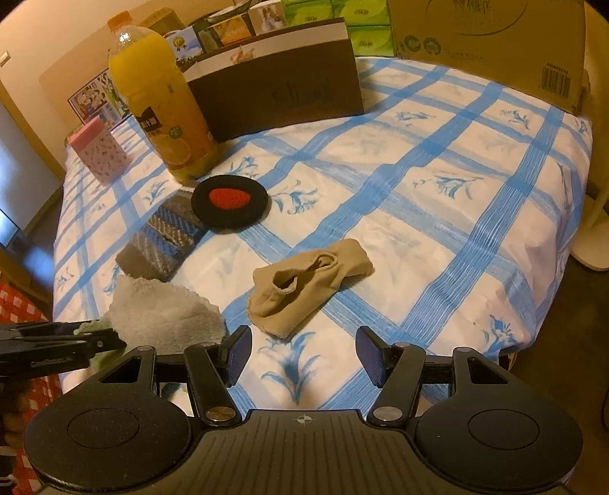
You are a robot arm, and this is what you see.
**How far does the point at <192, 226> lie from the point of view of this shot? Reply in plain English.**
The estimated depth of the point at <192, 226> from the camera is 29.4 cm.

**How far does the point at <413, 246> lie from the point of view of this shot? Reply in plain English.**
The estimated depth of the point at <413, 246> from the camera is 22.7 cm.

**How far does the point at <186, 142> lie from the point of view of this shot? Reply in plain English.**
The estimated depth of the point at <186, 142> from the camera is 33.9 cm.

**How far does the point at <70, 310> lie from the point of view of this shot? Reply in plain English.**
The estimated depth of the point at <70, 310> from the camera is 30.2 cm.

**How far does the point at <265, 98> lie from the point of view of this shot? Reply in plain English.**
The estimated depth of the point at <265, 98> from the camera is 35.2 cm.

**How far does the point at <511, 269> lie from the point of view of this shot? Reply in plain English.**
The estimated depth of the point at <511, 269> from the camera is 18.6 cm.

